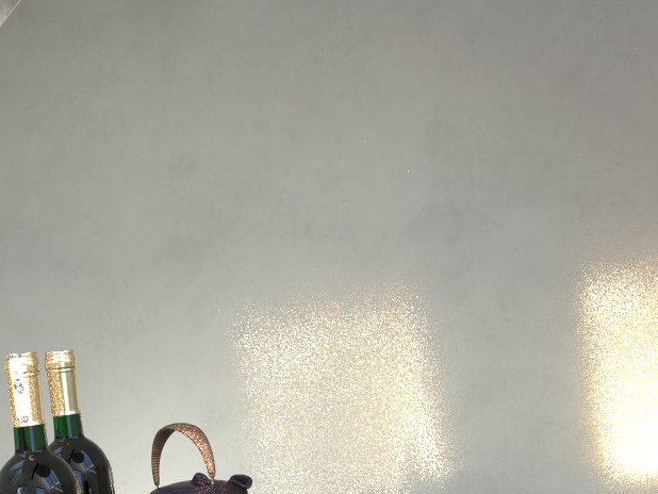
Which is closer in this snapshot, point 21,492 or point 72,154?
point 21,492

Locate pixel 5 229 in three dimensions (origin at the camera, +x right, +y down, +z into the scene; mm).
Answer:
(-1699, -95, 4810)

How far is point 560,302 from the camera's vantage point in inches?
178

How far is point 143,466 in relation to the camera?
4641mm

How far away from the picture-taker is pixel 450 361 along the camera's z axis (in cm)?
455

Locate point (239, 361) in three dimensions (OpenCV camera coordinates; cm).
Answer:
(-46, 58, 464)

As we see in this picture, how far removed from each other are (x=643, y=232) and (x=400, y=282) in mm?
1151

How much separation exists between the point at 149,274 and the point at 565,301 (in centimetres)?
205

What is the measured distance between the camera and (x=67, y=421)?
104 cm

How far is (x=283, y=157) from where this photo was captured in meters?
4.71

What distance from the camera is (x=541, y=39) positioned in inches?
183

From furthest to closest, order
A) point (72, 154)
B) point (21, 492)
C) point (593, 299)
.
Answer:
point (72, 154) → point (593, 299) → point (21, 492)

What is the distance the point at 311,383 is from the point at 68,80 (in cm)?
201

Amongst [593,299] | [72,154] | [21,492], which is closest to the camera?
[21,492]

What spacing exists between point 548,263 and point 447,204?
1.81ft

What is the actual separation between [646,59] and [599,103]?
0.29 metres

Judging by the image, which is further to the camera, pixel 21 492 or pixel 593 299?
pixel 593 299

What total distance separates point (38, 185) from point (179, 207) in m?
0.77

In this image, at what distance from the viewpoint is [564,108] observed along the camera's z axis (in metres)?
4.61

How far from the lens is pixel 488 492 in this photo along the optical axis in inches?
177

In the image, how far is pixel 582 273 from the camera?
178 inches

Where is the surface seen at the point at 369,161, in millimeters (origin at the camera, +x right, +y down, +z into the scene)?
(202, -417, 4672)
